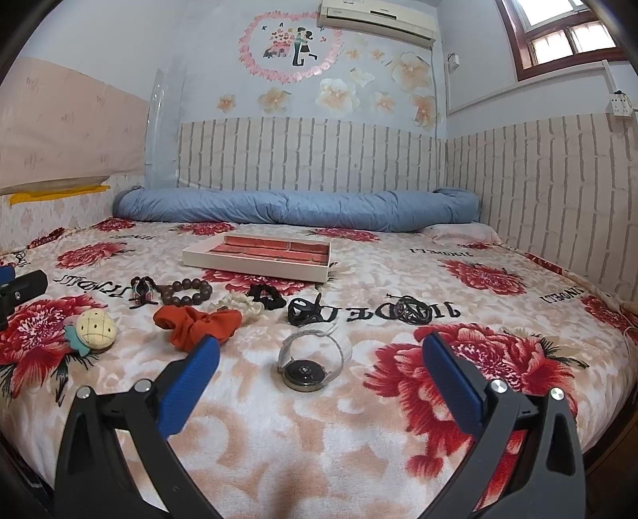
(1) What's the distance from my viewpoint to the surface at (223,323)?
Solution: Roughly 9.1 in.
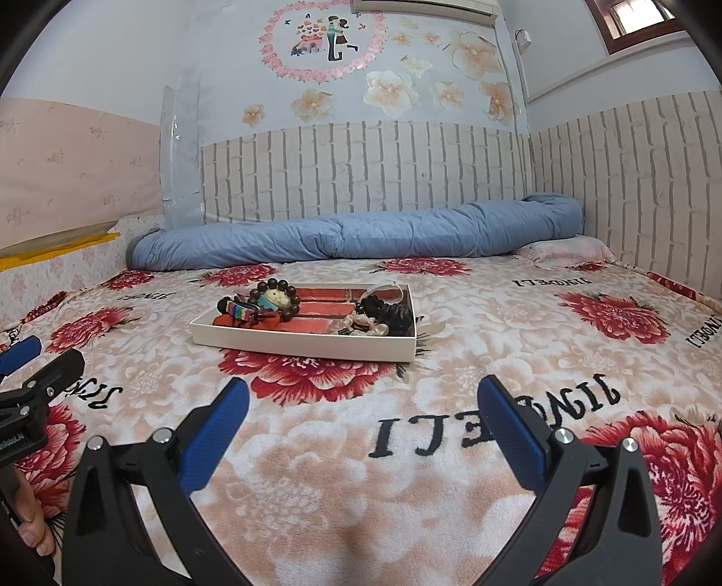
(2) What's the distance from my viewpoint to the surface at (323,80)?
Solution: Roughly 43.7 in.
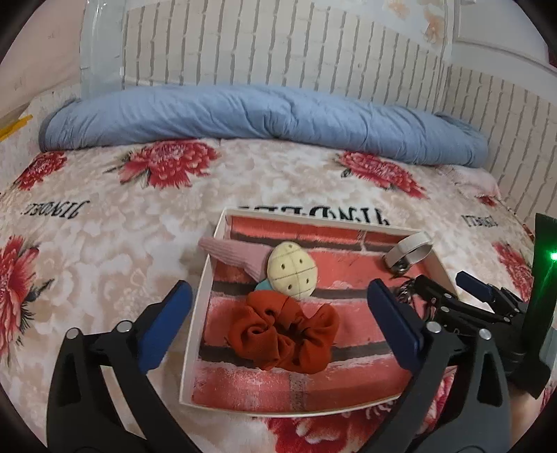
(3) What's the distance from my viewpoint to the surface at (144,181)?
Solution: Roughly 14.5 in.
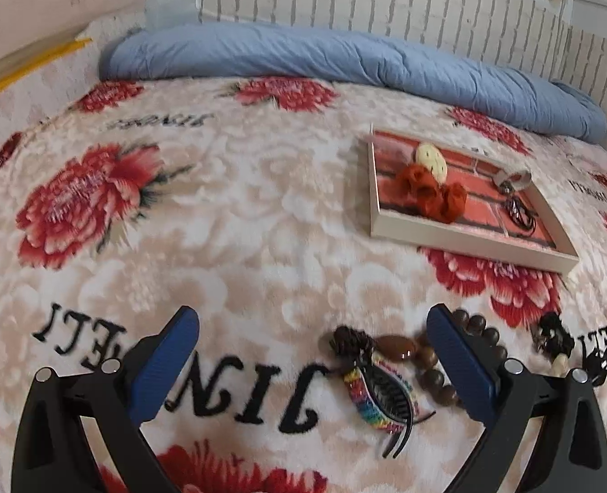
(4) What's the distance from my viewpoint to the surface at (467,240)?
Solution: Roughly 10.3 in.
